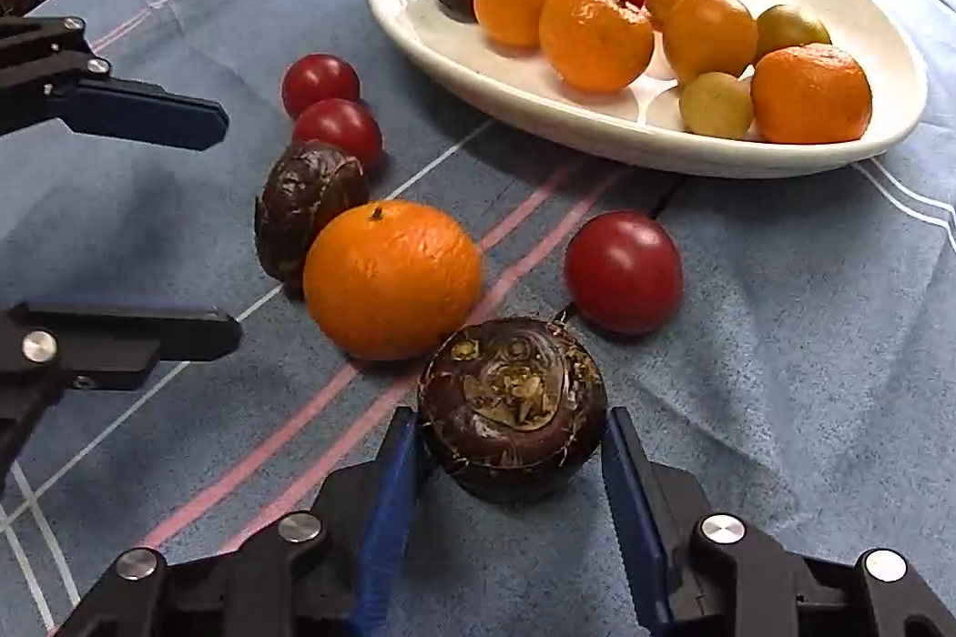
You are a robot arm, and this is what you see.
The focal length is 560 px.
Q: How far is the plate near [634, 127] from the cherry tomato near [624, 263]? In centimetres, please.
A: 3.9 centimetres or so.
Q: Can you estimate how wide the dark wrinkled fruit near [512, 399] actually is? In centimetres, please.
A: About 4.0 centimetres across.
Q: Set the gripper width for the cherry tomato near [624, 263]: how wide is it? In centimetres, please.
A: About 3.0 centimetres.
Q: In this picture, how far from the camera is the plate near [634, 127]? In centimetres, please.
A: 14.6 centimetres.
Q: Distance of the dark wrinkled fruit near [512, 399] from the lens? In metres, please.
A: Estimated at 0.111 metres.
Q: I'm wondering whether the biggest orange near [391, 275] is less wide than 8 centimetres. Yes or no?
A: Yes
